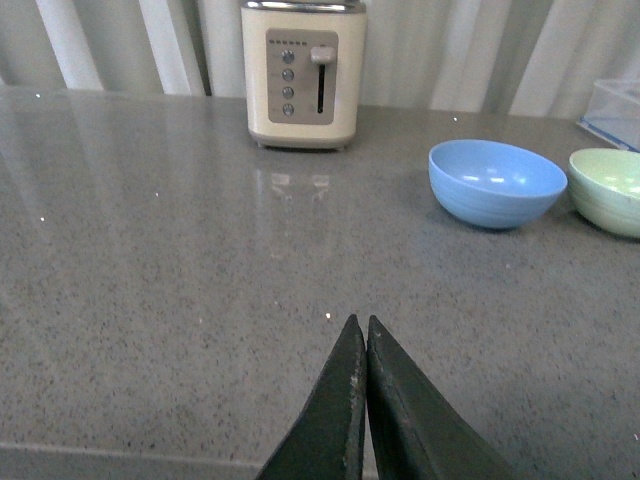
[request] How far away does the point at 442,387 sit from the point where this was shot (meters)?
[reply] The camera's distance to the point at 442,387 comes out to 0.248 meters.
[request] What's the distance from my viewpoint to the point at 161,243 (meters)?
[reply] Relative to the camera, the point at 161,243 sits at a depth of 0.363 meters.
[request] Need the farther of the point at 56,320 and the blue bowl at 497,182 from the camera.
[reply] Given the point at 56,320 and the blue bowl at 497,182, the farther one from the lens is the blue bowl at 497,182.
